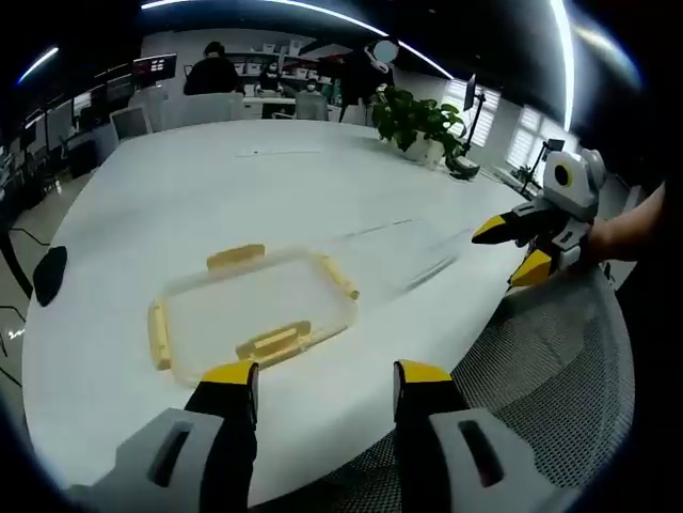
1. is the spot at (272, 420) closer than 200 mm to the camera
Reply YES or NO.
YES
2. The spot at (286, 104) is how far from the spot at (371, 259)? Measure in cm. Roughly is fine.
Roughly 346 cm.
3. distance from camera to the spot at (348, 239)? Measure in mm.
Roughly 300 mm from the viewpoint.
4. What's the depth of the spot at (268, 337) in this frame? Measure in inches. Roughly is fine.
Its depth is about 6 in.
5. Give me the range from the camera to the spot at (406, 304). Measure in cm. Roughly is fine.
24 cm, roughly.
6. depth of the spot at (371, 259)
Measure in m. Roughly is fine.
0.28 m from the camera.
